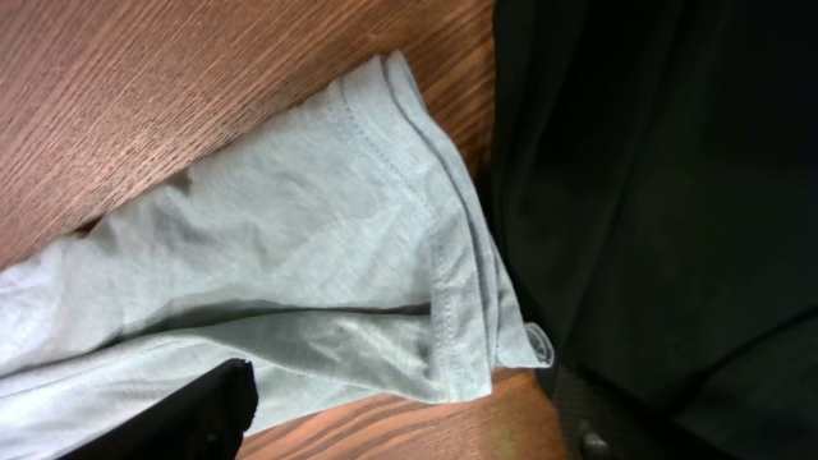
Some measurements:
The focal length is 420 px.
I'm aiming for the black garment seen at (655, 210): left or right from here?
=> right
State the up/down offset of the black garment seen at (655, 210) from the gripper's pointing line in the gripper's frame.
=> 0.4 in up
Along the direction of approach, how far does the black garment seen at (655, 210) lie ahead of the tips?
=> about 3.2 in
